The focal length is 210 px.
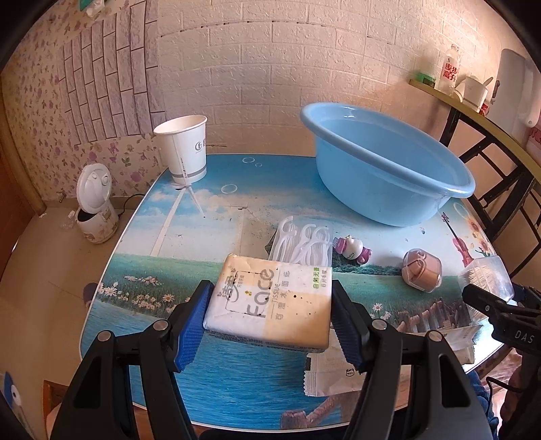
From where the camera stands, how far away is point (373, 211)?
0.213 metres

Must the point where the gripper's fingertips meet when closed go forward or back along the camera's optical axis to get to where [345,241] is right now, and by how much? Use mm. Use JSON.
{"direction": "forward", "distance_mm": 54}

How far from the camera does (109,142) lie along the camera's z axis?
2.329 ft

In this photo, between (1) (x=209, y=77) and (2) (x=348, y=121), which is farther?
(1) (x=209, y=77)

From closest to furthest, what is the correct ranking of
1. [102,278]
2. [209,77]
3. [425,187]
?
[425,187] < [102,278] < [209,77]

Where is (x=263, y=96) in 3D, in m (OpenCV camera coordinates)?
(-0.021, -0.451, 0.604)

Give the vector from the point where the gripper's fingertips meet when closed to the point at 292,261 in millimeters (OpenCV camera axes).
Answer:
(19, -9, 40)

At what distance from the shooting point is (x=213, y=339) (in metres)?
0.141

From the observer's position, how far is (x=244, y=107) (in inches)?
25.05

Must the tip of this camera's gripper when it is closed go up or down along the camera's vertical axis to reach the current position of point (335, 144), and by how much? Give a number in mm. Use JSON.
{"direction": "up", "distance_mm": 111}

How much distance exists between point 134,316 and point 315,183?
27.3 centimetres

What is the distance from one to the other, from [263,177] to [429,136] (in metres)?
0.303

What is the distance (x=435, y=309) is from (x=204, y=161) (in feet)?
1.125

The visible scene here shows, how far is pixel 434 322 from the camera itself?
5.66 inches

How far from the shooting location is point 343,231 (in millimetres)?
224

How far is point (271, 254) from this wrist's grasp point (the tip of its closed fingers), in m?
0.049

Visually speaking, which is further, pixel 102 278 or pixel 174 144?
pixel 174 144

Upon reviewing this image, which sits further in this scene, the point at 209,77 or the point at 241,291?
the point at 209,77

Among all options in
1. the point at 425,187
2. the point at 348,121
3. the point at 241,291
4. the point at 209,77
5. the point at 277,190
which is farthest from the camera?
the point at 209,77

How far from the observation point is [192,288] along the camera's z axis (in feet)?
0.559

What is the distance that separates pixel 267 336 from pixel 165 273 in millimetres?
134

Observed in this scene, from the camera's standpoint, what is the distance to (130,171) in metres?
0.841

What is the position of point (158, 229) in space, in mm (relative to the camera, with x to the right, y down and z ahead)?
(-129, 0, 217)

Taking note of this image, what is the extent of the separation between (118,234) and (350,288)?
1110 mm

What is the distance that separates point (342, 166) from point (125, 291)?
25.6cm

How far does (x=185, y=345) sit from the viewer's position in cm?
7.0

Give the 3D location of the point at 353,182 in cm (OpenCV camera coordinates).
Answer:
(8.8, -5.0, 20.5)
